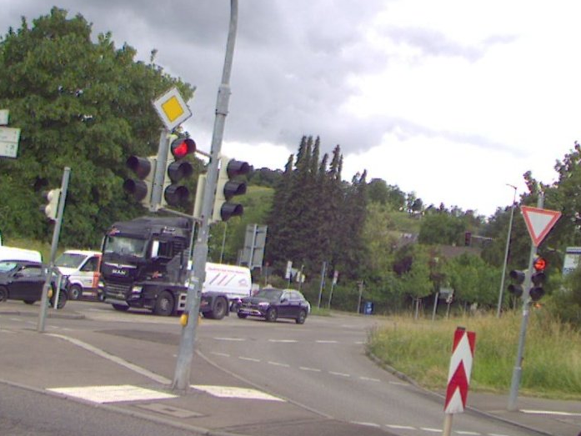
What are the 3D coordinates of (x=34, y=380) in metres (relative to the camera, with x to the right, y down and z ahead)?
(-3.18, 1.94, 10.03)

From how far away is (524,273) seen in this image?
46367 millimetres

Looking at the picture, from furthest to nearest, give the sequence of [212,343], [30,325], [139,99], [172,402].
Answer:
[139,99] → [212,343] → [30,325] → [172,402]

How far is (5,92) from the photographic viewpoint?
183 feet

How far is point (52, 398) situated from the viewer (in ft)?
29.7

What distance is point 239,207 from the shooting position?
436 inches

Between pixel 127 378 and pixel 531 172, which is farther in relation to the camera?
pixel 531 172

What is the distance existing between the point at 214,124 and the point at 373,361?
13.4m

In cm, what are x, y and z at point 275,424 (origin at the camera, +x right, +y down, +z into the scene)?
(-17, 224, 910)

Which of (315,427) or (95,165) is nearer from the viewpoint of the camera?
(315,427)

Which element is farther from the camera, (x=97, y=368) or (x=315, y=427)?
(x=97, y=368)

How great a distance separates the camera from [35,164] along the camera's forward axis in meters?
53.1

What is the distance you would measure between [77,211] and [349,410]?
148 feet

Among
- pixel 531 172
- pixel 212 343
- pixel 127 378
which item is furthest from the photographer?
pixel 531 172

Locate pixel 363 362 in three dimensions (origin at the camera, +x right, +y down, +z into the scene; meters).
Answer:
(1.99, 3.81, 22.34)

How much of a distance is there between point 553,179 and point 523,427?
1246 inches

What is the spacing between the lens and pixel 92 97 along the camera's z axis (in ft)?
180

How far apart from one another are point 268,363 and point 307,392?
172 inches

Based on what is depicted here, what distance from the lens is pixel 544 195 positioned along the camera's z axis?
4369cm

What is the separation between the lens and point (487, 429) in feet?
42.3

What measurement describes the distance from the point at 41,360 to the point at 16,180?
43.7 meters

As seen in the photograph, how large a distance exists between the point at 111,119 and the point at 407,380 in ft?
135

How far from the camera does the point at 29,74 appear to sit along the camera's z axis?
179 feet
